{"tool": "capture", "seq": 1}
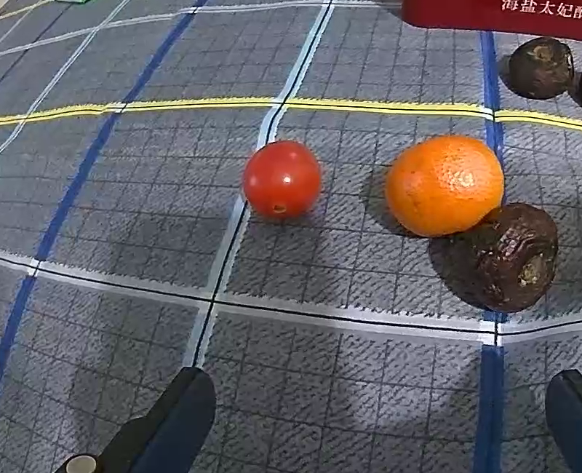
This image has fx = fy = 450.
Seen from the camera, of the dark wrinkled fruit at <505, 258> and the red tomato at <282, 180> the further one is the red tomato.
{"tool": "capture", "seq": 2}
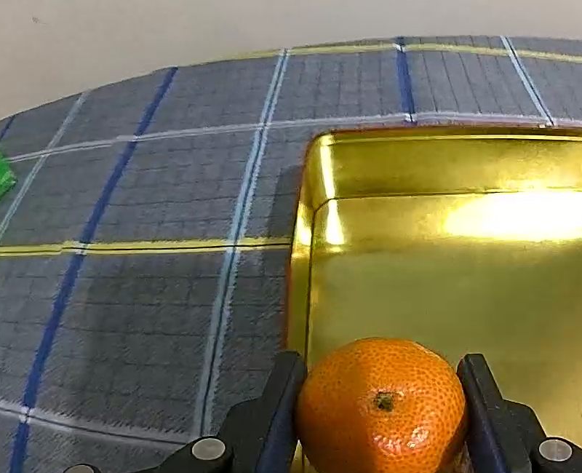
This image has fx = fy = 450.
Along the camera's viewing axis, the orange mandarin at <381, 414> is 8.7 cm out.
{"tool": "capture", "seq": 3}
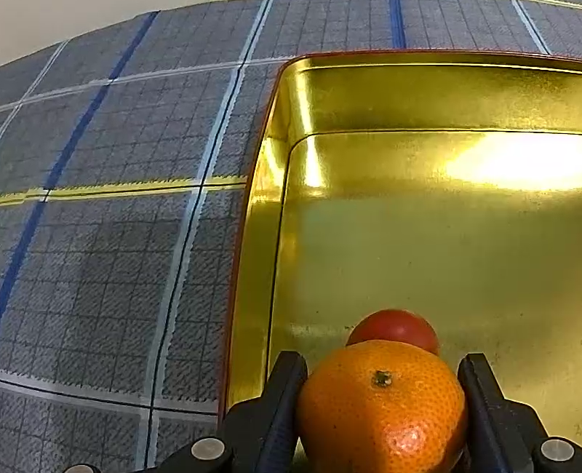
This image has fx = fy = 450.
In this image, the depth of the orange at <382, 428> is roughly 8.5 cm.
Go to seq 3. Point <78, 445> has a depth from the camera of 15.1 cm.
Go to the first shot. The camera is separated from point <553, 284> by 13.9 cm.
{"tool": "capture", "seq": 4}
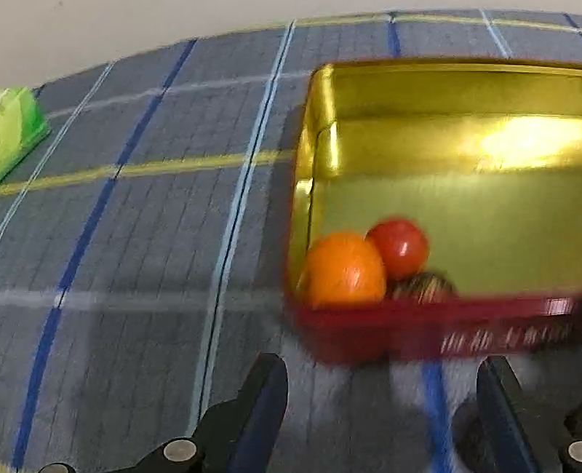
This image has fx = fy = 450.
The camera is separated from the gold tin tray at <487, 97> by 26.7 cm.
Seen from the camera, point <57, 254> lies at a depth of 27.1 cm.
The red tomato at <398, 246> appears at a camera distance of 19.4 cm.
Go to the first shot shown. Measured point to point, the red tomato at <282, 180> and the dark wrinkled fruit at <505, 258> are 8.3 cm apart.
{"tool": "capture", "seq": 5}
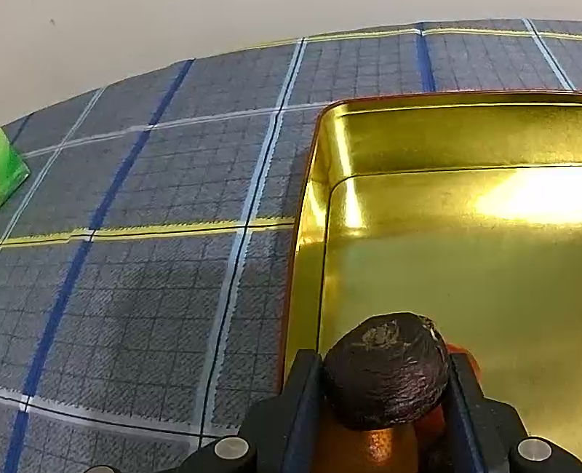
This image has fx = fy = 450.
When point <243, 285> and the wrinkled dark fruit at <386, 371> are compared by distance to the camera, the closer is the wrinkled dark fruit at <386, 371>.
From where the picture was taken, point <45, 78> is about 55.4 cm away.
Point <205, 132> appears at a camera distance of 30.5 cm.
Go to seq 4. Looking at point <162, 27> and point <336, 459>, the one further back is point <162, 27>.
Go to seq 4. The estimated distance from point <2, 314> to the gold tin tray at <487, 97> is 35.2 cm.
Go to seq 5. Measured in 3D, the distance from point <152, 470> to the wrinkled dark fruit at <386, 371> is 11.5 cm.
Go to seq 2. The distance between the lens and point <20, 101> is 56.6 cm.
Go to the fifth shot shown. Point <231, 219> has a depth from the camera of 23.9 cm.
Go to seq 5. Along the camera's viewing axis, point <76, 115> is 39.1 cm out.
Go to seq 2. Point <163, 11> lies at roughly 48.0 cm from the camera.
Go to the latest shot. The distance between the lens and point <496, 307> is 16.6 cm.
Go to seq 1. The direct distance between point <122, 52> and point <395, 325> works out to 27.6 cm.
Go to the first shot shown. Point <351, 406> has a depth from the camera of 13.6 cm.
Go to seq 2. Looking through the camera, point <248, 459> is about 7.6 cm away.
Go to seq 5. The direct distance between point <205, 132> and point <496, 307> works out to 22.4 cm.
